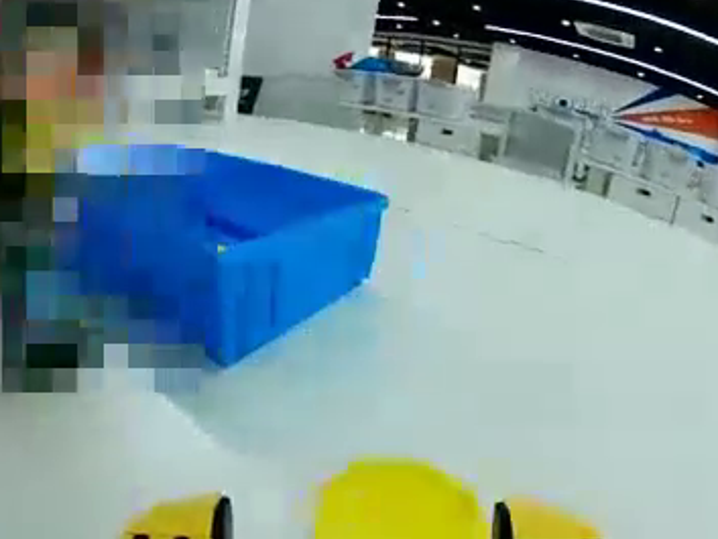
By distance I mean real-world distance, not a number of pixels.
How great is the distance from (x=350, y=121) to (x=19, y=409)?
2.968m

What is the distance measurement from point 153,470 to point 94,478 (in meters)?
0.029

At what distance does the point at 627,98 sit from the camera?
15.734 feet

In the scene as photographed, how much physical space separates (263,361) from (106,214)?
0.141m

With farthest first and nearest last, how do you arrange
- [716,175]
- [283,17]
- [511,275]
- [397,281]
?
1. [283,17]
2. [716,175]
3. [511,275]
4. [397,281]

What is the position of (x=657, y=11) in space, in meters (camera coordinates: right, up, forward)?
(3.343, 3.036, 3.341)

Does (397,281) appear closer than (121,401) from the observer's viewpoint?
No

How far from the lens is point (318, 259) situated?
0.893 ft

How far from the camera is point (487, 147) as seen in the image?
241.6 centimetres

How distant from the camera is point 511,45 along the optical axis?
4955mm

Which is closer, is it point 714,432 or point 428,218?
point 714,432

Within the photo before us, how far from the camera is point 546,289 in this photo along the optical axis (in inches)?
15.23

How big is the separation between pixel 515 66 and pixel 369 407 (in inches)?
235.39

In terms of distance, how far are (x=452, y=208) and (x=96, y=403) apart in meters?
0.513

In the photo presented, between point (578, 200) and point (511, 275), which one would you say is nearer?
point (511, 275)

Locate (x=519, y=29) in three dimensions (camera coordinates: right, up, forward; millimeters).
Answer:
(2096, 3241, 4809)

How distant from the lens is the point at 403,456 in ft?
0.626

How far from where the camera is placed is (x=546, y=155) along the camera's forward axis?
219.7 cm

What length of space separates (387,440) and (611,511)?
0.399ft

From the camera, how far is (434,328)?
30.1 cm

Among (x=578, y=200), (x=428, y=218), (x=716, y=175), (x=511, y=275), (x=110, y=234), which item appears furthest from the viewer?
(x=716, y=175)

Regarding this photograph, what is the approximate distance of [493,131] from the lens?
2.389 metres

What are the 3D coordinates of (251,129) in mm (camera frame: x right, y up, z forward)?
(-289, 378, 1087)
